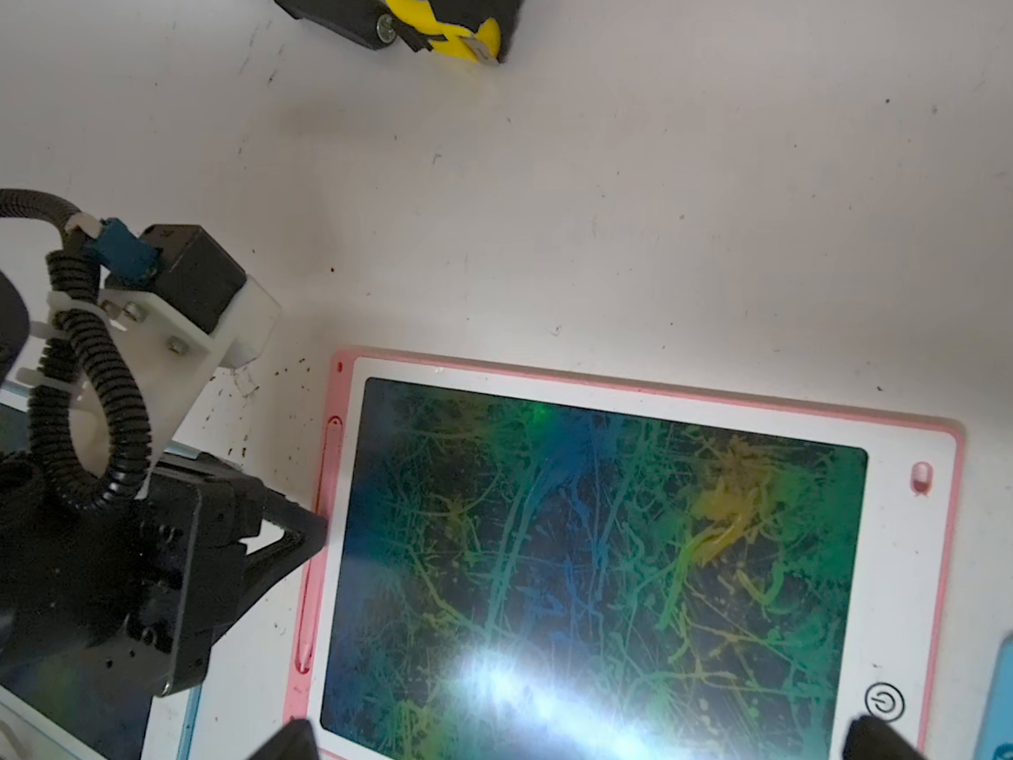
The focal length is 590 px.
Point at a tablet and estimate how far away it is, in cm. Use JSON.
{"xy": [622, 583], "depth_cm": 24.5}
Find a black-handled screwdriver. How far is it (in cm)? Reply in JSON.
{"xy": [331, 6], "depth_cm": 29.7}
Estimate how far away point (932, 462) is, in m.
0.212
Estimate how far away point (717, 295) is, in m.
0.242
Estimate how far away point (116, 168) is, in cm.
37.4
